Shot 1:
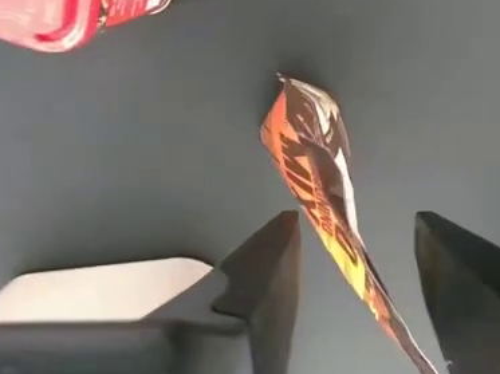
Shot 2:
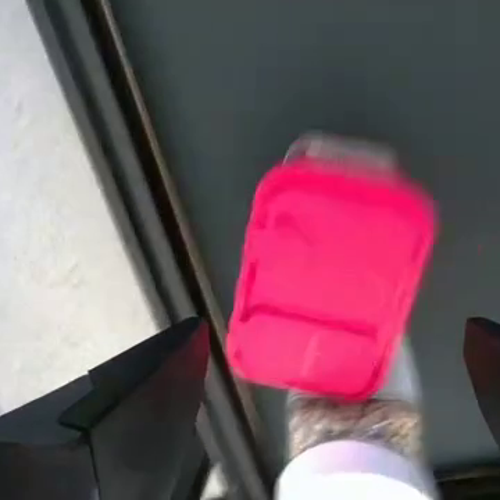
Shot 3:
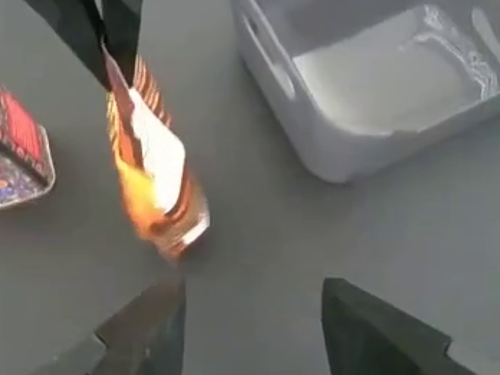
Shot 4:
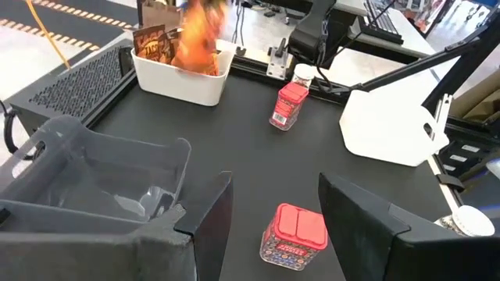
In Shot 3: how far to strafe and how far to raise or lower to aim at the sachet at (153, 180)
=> 3.4 cm to the left; 0.0 cm up
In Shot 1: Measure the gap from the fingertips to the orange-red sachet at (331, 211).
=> 1.6 cm
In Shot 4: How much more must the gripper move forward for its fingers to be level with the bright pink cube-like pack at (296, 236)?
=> 14.9 cm
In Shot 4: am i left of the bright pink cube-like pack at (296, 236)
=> Yes
